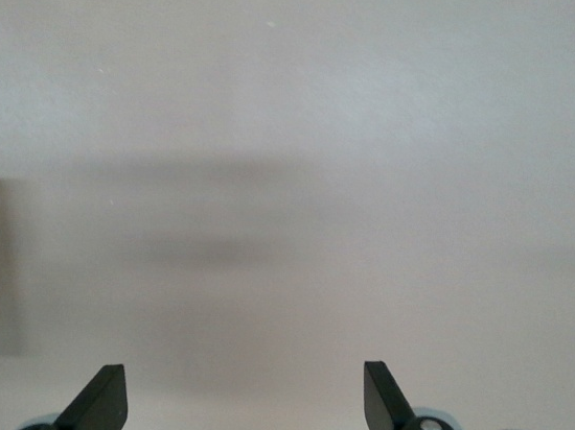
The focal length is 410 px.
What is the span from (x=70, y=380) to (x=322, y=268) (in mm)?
397

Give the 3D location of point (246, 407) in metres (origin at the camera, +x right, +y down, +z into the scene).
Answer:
(-0.057, 0.265, 0.546)

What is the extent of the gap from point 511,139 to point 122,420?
0.463 metres

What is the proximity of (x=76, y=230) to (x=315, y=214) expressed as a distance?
0.306 m

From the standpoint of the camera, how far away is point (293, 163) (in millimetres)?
474

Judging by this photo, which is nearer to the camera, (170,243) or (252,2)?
(252,2)

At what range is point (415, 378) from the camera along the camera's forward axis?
518 millimetres

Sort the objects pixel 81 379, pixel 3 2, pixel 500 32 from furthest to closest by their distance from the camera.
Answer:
pixel 81 379 → pixel 3 2 → pixel 500 32

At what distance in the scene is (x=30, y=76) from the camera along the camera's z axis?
0.474 metres

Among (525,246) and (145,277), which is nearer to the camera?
(525,246)

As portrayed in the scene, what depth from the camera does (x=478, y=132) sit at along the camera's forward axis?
0.452m

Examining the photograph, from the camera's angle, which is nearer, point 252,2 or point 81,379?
point 252,2

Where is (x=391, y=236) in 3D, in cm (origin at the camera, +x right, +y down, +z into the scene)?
(12.3, 2.5, 48.3)

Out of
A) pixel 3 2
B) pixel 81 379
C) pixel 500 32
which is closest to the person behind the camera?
pixel 500 32

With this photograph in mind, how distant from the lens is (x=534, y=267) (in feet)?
1.569

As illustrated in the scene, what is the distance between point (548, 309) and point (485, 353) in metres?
0.089

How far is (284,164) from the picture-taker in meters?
0.474

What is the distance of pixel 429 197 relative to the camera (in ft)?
1.545

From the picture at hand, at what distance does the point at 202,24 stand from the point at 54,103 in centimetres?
20.4

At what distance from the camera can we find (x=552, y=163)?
45.4 centimetres

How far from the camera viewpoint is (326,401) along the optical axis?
21.03 inches

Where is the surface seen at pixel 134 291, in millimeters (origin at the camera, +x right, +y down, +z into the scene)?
(-201, 101, 522)

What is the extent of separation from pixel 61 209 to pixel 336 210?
0.348 meters
